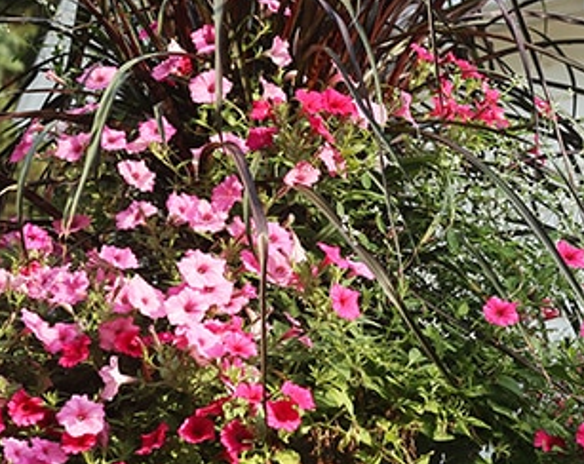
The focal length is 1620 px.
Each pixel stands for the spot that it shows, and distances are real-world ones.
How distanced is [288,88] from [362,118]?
13 cm

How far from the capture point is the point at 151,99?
218 cm

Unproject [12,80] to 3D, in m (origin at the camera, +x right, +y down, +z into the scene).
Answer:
(-0.42, -0.23, 2.47)

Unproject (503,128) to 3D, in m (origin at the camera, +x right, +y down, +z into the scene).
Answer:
(0.30, -0.15, 2.29)

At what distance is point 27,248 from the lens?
6.80 ft

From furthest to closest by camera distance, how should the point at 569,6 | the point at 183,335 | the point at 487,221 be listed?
the point at 569,6
the point at 487,221
the point at 183,335

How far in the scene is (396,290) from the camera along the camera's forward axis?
1.97m

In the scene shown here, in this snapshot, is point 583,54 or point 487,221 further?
point 583,54

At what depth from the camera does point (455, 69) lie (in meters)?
2.36

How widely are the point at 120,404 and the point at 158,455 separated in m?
0.08

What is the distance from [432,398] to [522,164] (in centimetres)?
44

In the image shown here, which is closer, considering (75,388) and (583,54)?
(75,388)

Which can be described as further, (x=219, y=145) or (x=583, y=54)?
(x=583, y=54)

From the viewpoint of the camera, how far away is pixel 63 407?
1907 millimetres

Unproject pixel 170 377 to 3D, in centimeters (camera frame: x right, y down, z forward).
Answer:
(-14, 17, 188)

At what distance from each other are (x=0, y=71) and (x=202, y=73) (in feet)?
41.2

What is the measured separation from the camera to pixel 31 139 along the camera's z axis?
7.44 ft

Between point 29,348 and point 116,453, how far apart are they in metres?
0.17

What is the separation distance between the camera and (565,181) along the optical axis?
2.16 metres

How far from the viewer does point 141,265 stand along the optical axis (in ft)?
6.68

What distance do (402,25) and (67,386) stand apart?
2.36 ft

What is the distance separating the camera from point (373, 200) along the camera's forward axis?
2.13m

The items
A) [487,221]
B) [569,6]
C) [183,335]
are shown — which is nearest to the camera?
[183,335]
